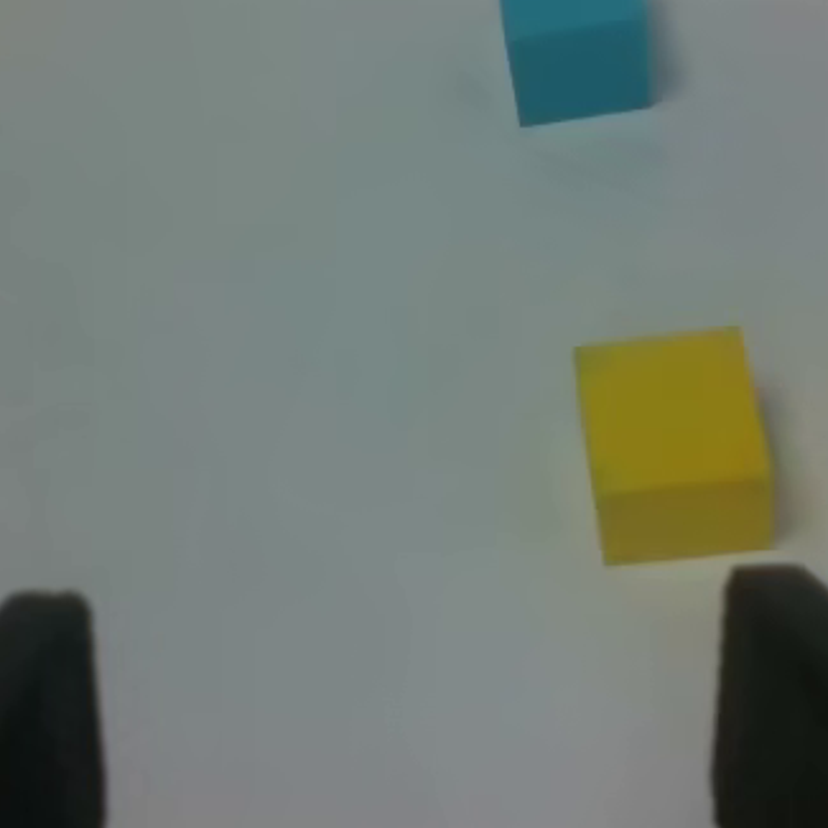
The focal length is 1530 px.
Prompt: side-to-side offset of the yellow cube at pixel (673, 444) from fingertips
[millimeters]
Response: 75 millimeters right to line up with the yellow cube at pixel (673, 444).

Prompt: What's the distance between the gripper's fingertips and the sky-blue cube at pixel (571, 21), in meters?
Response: 0.333 meters away.

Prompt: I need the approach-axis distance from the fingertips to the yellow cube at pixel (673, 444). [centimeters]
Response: The yellow cube at pixel (673, 444) is 21.3 centimeters ahead.

